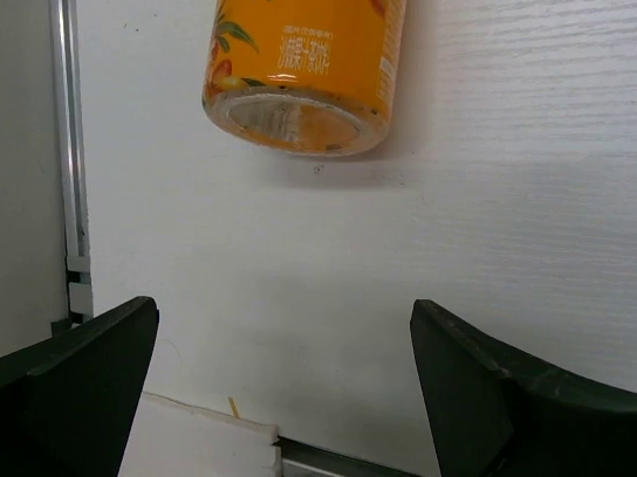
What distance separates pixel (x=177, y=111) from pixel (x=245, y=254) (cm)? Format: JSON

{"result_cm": 8.2}

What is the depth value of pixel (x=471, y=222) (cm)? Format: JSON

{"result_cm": 18.0}

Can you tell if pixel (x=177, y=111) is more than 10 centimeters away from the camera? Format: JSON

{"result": true}

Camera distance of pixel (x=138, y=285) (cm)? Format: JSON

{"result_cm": 26.0}

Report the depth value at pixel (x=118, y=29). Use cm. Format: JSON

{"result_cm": 24.6}

